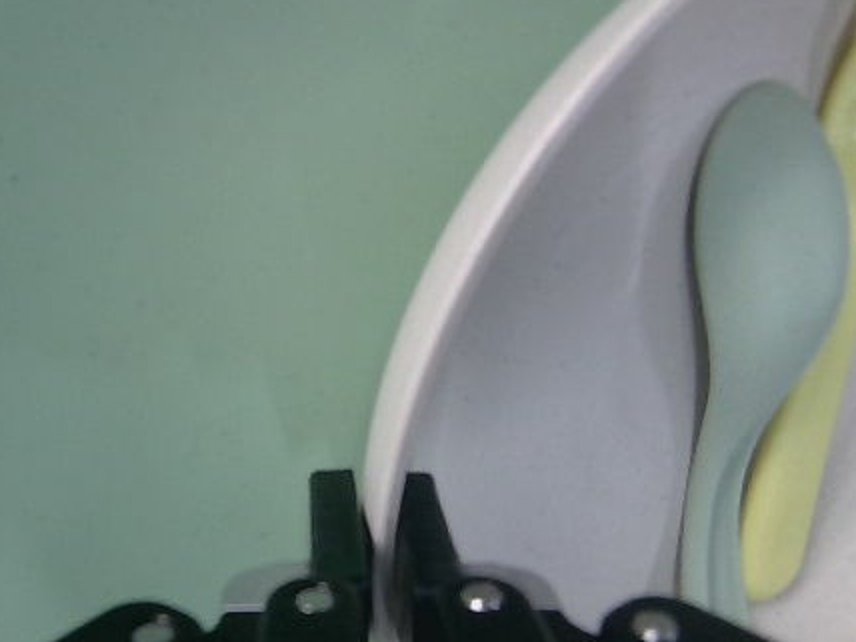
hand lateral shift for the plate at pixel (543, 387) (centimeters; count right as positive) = 3
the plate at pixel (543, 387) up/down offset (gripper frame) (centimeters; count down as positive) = -2
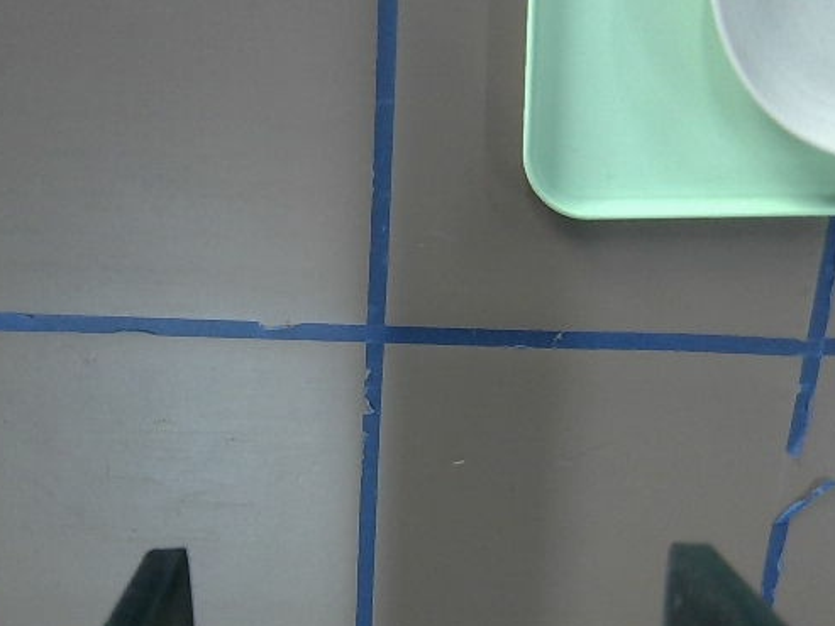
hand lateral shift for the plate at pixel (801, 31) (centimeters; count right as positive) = 19
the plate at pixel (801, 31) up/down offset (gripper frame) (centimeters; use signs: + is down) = -16
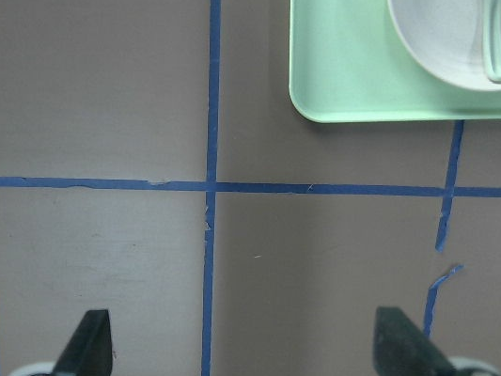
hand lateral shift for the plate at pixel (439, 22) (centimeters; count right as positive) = 19
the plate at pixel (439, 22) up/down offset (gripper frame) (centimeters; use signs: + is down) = -16
